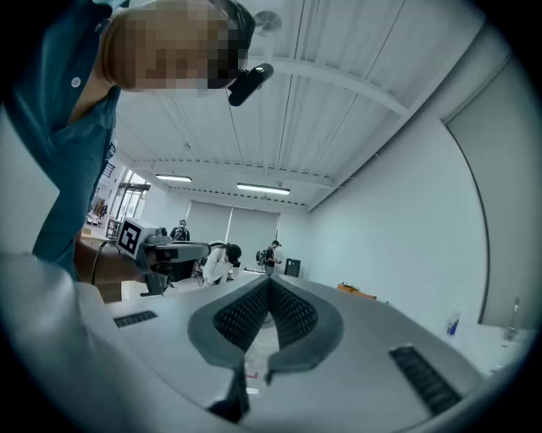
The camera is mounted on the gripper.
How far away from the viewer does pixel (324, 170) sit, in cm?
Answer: ~235.2 cm.
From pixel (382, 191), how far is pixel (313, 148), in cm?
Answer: ~120.2 cm.
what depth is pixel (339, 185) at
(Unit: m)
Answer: ~2.397 m.
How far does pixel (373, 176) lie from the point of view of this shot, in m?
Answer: ~1.576 m.
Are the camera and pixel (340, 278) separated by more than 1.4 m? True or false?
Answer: True.
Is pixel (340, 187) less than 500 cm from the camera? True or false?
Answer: True.
